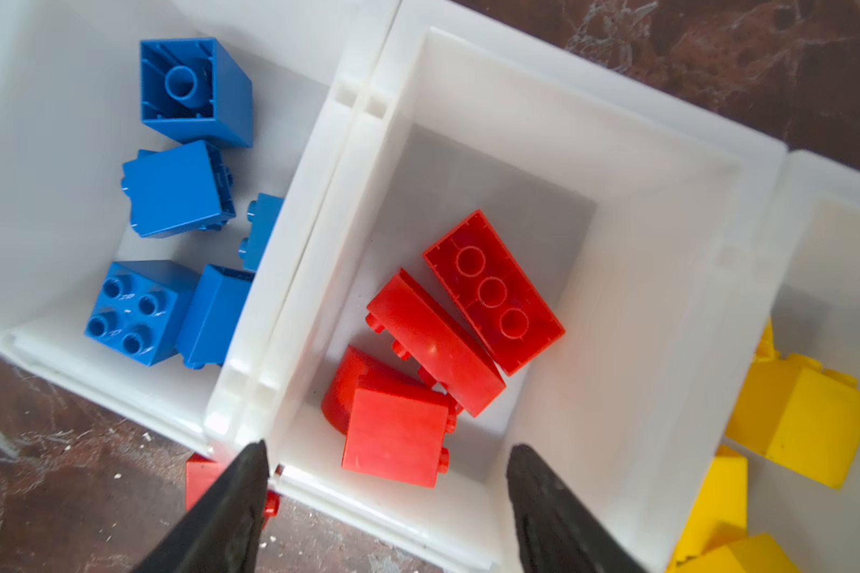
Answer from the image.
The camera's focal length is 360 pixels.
Prompt: How far left or right should I steer the arm to line up with the yellow lego seen at <802, 410>? In inches, please. A rough figure will do.
Response: right by 7

Prompt: How far left or right should I steer the arm to line up with the blue lego seen at <143, 300>? In inches, please. A rough figure will do.
Response: left by 4

Prompt: How far left or right should I steer the arm to line up with the blue brick seen at <219, 300>? In inches, please. A rough figure will do.
Response: left by 3

Prompt: aligned with the red lego seen at <477, 269> within 0.9 inches? Return a boolean.
Response: false

Prompt: What's the distance to the blue brick seen at <219, 300> from the camera position? In inches, please. A rough figure will do. Just the number.
Response: 6

